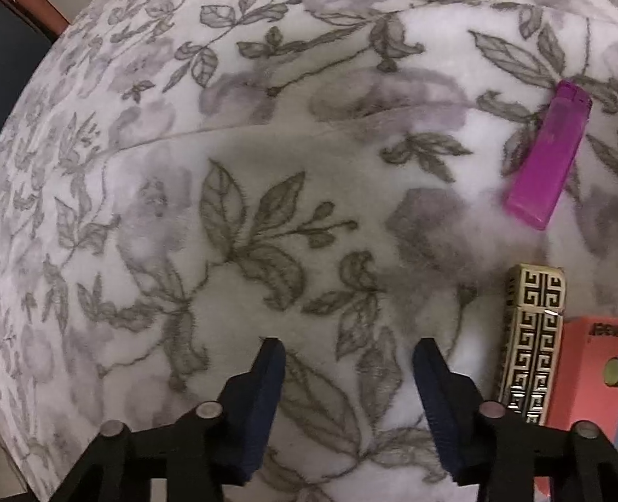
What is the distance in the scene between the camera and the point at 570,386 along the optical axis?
0.272 feet

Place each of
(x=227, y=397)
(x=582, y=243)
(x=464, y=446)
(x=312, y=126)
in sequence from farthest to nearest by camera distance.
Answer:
(x=312, y=126) > (x=582, y=243) > (x=227, y=397) > (x=464, y=446)

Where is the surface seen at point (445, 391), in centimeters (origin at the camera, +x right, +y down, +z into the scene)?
(3.7, 3.9, 8.1)

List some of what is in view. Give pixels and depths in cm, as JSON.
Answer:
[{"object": "floral cloth", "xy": [249, 169], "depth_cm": 15.5}]

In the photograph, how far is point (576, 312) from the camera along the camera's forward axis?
0.333 feet

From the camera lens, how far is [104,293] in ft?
0.570

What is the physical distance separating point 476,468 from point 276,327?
0.317 feet

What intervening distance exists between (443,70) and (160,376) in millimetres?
209

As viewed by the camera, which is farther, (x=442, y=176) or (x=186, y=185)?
(x=186, y=185)

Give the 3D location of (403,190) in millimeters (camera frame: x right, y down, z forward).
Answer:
(39, -25, 134)

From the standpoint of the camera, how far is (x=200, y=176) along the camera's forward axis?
6.36 inches

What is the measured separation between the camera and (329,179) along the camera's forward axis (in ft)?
0.474

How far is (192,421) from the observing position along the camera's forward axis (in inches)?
2.85

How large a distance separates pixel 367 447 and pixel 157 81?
0.258 meters

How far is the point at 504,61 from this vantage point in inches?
5.21

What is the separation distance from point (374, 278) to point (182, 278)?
0.092 m

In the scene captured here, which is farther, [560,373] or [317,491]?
[317,491]

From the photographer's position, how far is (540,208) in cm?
10.8
